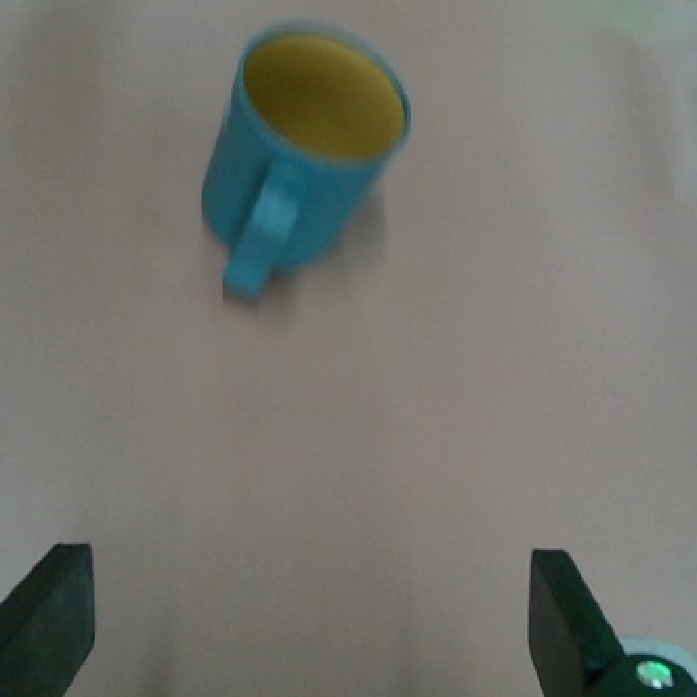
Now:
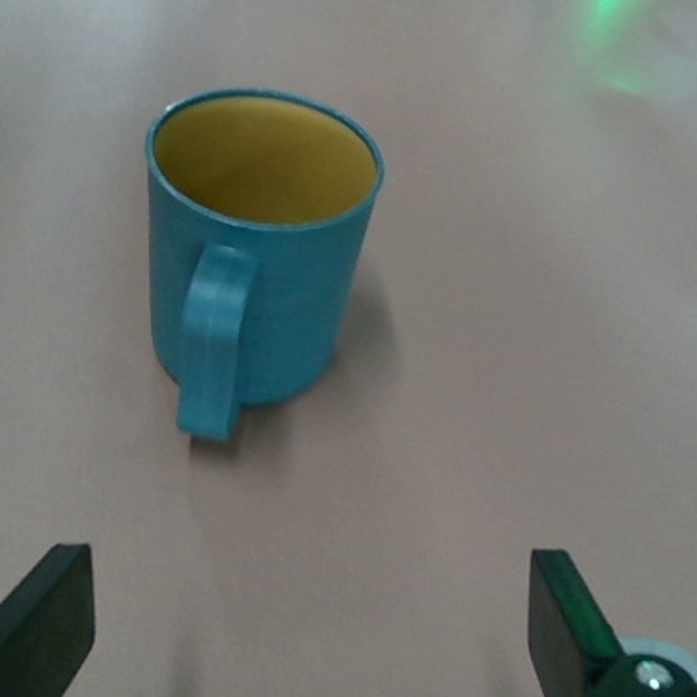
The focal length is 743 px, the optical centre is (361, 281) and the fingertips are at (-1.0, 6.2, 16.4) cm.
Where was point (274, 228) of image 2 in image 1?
[323, 162]
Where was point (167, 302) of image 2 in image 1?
[227, 184]
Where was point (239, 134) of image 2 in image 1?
[304, 65]
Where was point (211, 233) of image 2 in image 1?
[277, 153]
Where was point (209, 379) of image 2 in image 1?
[258, 255]
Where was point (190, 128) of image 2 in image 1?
[267, 55]
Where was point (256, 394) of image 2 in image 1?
[282, 263]
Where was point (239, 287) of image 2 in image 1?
[293, 203]
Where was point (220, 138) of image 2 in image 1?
[289, 65]
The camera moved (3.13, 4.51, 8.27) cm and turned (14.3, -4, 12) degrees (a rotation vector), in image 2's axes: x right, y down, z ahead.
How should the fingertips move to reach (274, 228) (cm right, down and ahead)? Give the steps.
Match in image 1: (323, 162)
Lens distortion: small
With the camera's turn undone = (323, 162) rotated by (-14.3, 4, -12) degrees = (371, 352)
Disparity in y = 352 - 228 = 124 px
Pixels from centre = 352 - 281 = 71 px
Depth = (focal length · move down - pixels from centre · move ahead) / disparity = (743 · 4.51 - 71 · 8.27) / 124 = (3350.93 - 587.17) / 124 = 2763.76 / 124 = 22.3 cm
Right of the camera = (x - centre x) · depth / focal length = (274 - 361) · 22.3 / 743 = -2.6 cm
Down from the camera = (y - centre y) · depth / focal length = (228 - 281) · 22.3 / 743 = -1.6 cm
From the fingertips = (right, down, depth) - fingertips = (-2.6, -1.6, 22.3) - (-1.0, 6.2, 16.4) = (-1.6, -7.8, 5.9) cm
Would the fingertips close on that exact spot? no
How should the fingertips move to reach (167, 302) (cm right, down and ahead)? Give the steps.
Match in image 1: (227, 184)
Lens distortion: small
With the camera's turn undone = (227, 184) rotated by (-14.3, 4, -12) degrees = (282, 394)
Disparity in x = 282 - 167 = 115 px
Pixels from centre = 282 - 361 = -79 px
Depth = (focal length · move right - pixels from centre · move ahead) / disparity = (743 · 3.13 - (-79) · 8.27) / 115 = (2325.59 - (-653.33)) / 115 = 2978.92 / 115 = 25.9 cm
Right of the camera = (x - centre x) · depth / focal length = (167 - 361) · 25.9 / 743 = -6.8 cm
Down from the camera = (y - centre y) · depth / focal length = (302 - 281) · 25.9 / 743 = 0.7 cm
From the fingertips = (right, down, depth) - fingertips = (-6.8, 0.7, 25.9) - (-1.0, 6.2, 16.4) = (-5.8, -5.5, 9.5) cm
Would the fingertips close on that exact spot? no
